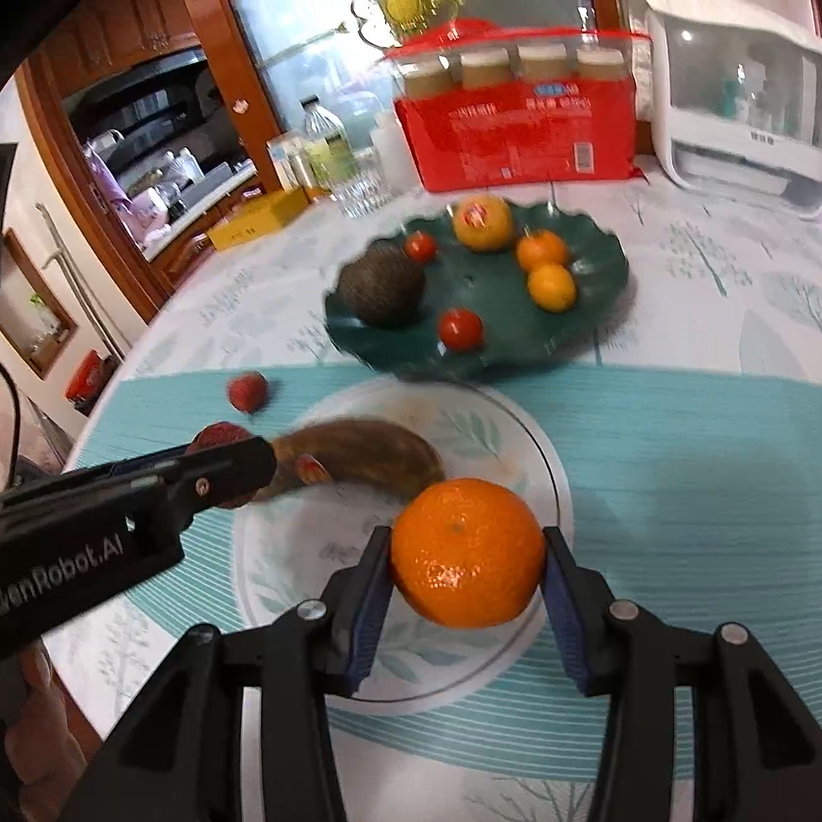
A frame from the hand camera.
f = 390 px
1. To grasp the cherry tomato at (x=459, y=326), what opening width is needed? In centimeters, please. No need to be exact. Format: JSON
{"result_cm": 3}
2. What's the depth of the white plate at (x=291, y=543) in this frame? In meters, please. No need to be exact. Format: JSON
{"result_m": 0.20}
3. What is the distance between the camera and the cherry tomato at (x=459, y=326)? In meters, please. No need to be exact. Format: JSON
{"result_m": 0.24}
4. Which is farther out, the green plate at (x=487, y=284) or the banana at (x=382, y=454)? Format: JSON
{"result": "green plate"}
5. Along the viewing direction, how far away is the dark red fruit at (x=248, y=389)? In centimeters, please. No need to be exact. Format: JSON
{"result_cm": 26}
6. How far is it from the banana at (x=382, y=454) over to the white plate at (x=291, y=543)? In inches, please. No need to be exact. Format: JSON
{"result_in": 3}
